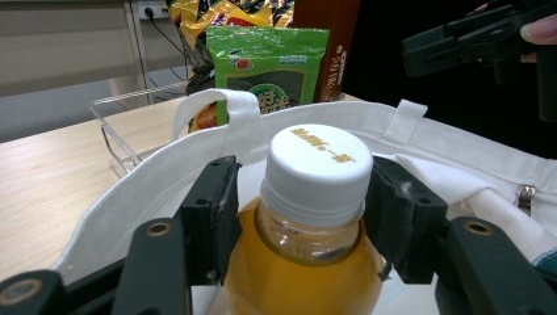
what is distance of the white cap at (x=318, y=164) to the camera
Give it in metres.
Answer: Roughly 0.067 metres from the viewpoint.
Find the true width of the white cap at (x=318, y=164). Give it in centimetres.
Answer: Probably around 2.5 centimetres.
